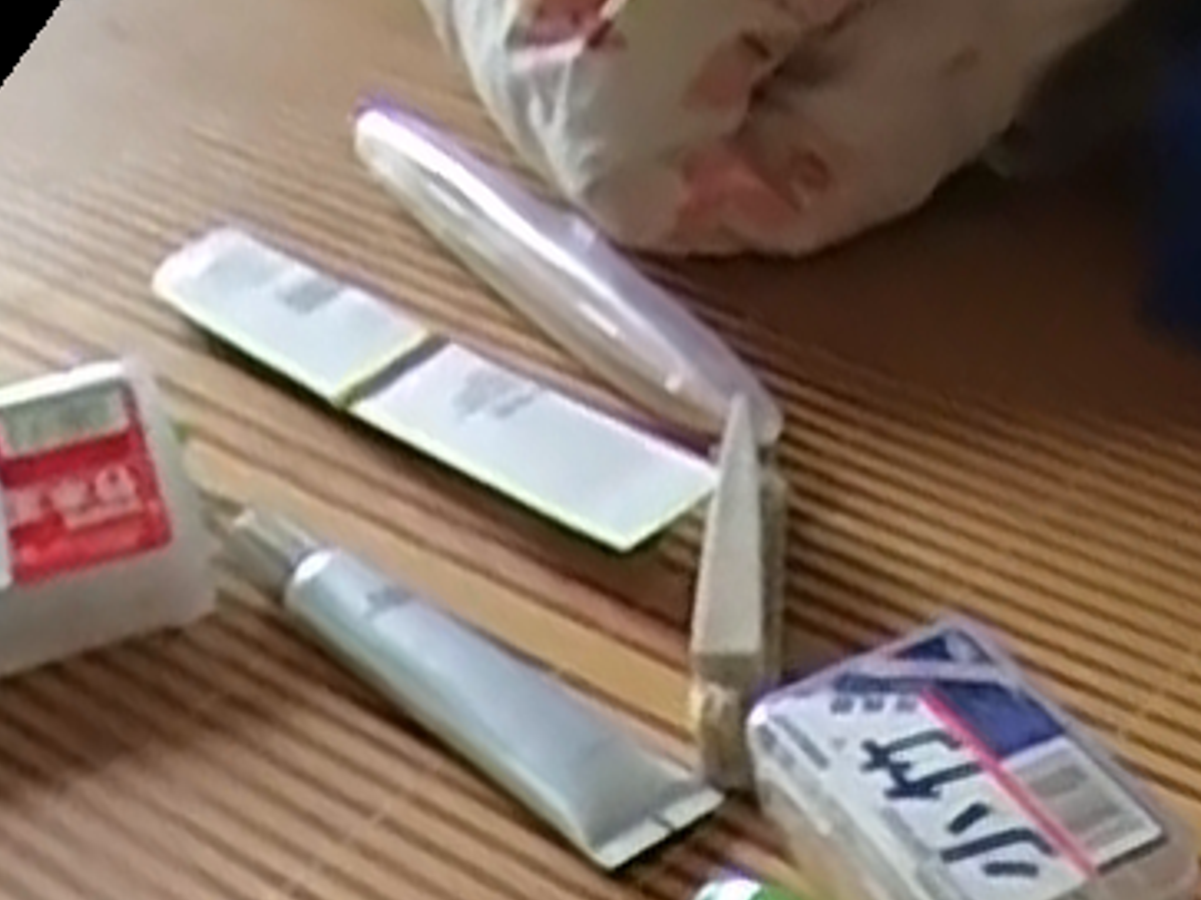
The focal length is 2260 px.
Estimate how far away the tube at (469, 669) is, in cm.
49.6
